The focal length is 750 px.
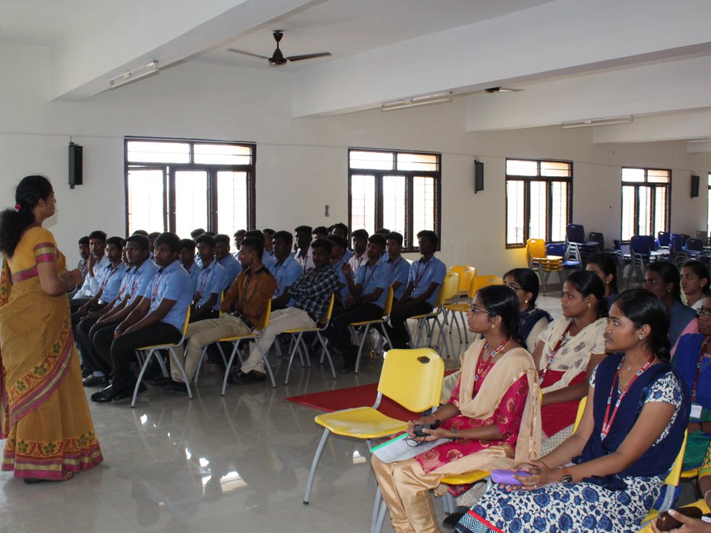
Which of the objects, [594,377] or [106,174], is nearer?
[594,377]

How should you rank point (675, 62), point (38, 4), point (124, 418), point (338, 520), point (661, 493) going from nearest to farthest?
1. point (661, 493)
2. point (338, 520)
3. point (124, 418)
4. point (38, 4)
5. point (675, 62)

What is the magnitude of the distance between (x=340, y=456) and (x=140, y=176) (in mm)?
5895

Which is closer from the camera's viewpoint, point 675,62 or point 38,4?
point 38,4

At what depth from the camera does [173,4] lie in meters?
5.60

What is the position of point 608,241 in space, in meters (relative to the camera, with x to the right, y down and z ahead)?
(5.00, -0.49, 14.93)

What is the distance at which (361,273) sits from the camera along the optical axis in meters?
7.64

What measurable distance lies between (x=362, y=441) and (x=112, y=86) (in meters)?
4.55

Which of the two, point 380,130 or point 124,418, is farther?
point 380,130

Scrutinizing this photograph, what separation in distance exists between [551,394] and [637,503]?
1060 millimetres

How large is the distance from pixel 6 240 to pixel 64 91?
466 cm

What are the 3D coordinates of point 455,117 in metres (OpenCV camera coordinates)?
(1.62, -2.41, 12.14)

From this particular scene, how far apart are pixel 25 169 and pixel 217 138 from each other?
93.9 inches

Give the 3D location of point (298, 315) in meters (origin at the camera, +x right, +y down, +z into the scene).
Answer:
(-0.49, 0.43, 6.52)

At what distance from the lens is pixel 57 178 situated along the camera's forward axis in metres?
8.70

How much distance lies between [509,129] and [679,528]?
35.6ft

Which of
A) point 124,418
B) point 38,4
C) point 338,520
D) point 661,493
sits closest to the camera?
point 661,493

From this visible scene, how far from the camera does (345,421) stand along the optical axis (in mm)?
3689

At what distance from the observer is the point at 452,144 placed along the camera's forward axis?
1217cm

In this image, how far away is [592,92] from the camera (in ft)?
32.8

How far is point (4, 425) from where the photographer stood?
4.12 meters

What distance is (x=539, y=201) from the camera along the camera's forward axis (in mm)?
13773

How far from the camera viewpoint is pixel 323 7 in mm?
6738
